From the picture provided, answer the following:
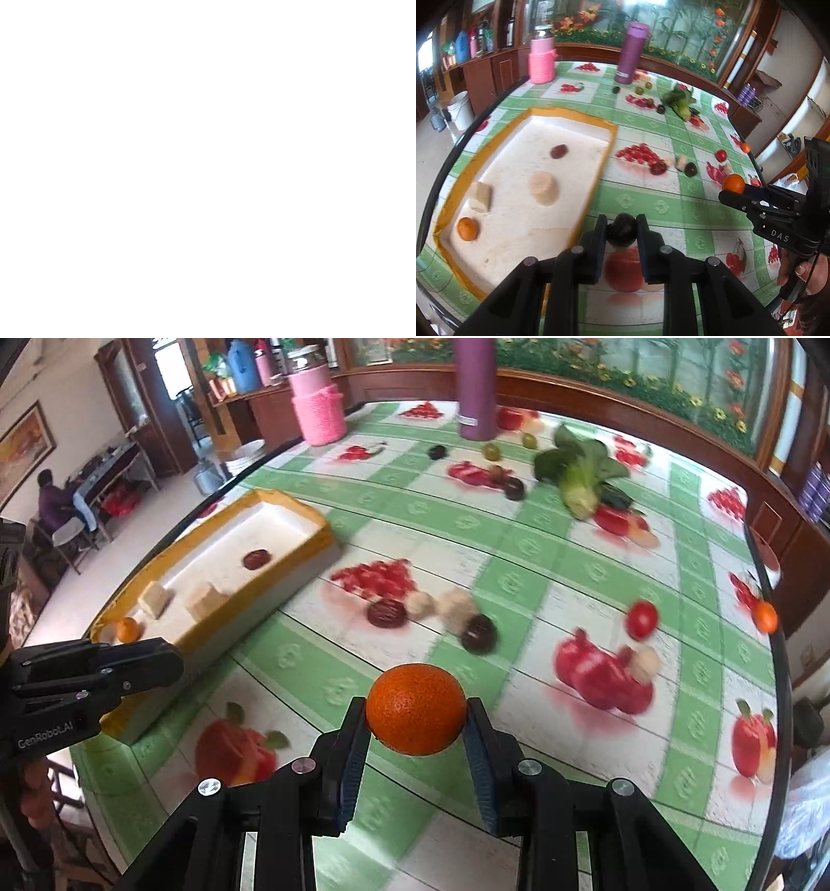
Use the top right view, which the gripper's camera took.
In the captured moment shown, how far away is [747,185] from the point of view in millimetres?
163

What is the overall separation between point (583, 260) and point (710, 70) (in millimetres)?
1567

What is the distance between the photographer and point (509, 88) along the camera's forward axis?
0.32 m

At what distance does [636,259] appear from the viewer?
0.597ft

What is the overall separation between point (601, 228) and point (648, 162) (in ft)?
0.65

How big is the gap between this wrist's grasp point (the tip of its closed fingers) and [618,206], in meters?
0.09

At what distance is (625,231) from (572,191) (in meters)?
0.13

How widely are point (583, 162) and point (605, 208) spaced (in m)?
0.08

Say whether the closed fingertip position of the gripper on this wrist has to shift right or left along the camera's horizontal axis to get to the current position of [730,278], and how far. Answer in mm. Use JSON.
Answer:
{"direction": "right", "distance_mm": 49}

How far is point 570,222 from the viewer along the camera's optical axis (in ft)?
0.61

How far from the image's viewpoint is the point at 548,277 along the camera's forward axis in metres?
0.06

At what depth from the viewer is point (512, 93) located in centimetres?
31.3

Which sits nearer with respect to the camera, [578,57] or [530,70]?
[530,70]

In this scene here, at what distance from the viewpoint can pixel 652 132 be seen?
0.33 metres

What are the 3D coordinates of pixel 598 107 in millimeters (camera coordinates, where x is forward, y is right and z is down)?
(340, -51, -164)

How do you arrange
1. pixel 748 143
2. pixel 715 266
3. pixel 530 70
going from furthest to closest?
pixel 748 143, pixel 530 70, pixel 715 266

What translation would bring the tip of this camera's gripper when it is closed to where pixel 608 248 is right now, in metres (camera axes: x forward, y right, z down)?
(0.052, -0.015, 0.052)

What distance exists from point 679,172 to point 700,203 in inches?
2.72

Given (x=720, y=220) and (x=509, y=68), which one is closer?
(x=720, y=220)

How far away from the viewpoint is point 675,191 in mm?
256

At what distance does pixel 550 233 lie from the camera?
0.17 meters

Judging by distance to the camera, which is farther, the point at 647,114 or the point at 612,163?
the point at 647,114

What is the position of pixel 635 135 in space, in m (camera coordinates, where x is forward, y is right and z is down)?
(0.312, 0.031, -0.086)

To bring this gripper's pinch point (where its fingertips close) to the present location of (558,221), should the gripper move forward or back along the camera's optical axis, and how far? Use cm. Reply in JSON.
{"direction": "forward", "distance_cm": 5.4}

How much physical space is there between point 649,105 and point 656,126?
94 millimetres

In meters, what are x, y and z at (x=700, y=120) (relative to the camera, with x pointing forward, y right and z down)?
(0.445, 0.261, -0.188)

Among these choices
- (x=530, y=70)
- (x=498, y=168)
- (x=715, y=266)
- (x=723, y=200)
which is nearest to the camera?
(x=715, y=266)
